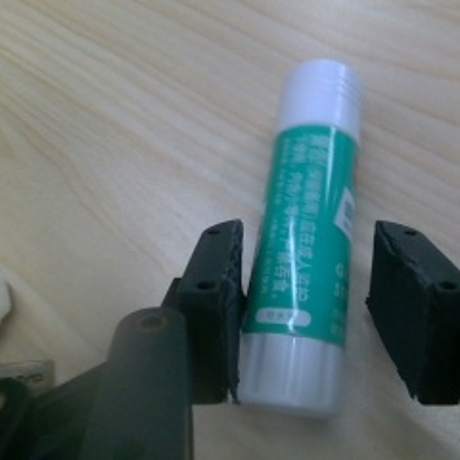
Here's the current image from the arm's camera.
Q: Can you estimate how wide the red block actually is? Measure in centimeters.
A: I don't see any red block in this image.
